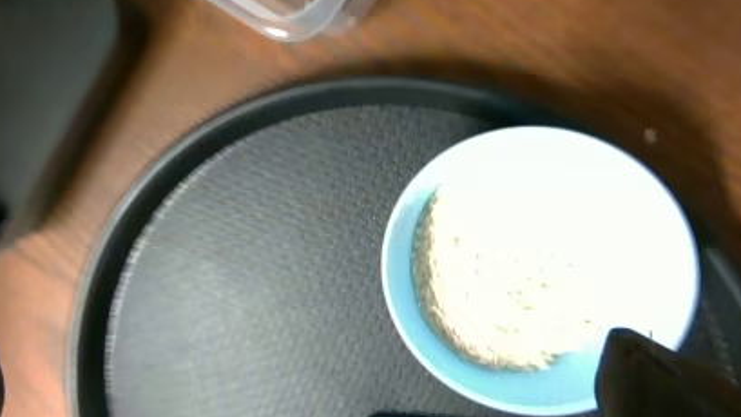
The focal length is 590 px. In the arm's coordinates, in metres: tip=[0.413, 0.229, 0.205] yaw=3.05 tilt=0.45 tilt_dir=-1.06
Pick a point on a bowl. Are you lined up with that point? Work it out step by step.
Bowl: pixel (591, 213)
Going straight down, the gripper lands at: (405, 216)
Gap right in the picture ≈ 0.081 m
Gap up in the picture ≈ 0.003 m
Picture right, in the arm's axes = (cos(yaw), sin(yaw)) = (cos(3.05), sin(3.05)) = (-0.996, 0.091)
Picture up, in the arm's axes = (-sin(yaw), cos(yaw)) = (-0.091, -0.996)
Move = gap right * picture right + gap up * picture up = 0.081 * (-0.996, 0.091) + 0.003 * (-0.091, -0.996) = (-0.081, 0.004) m
Goal = tip + move = (0.413, 0.229) + (-0.081, 0.004) = (0.332, 0.233) m
Length of the move = sqrt((-0.081)^2 + 0.004^2) = 0.081 m
Lined up (within 0.02 m)? 0.081 >= 0.02, so no
